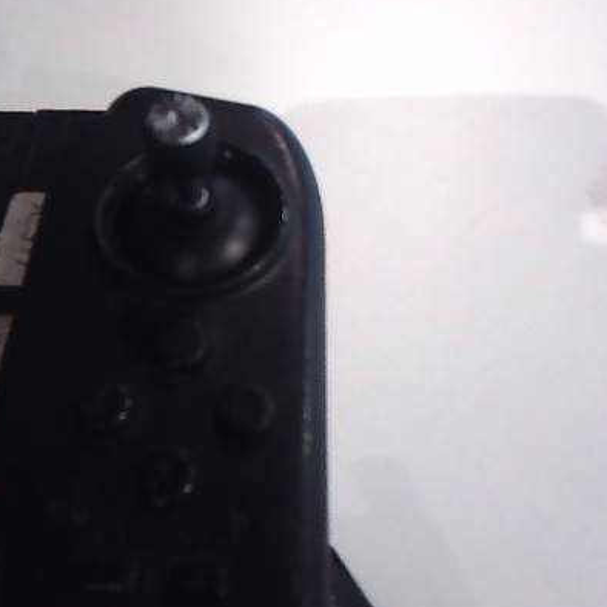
- Would cropping away the left half of the photo leave the remote control in it? Answer in JSON.
- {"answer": "no"}
- Is it true that the remote control is anywhere but the right half of the image? Answer in JSON.
- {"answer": "yes"}
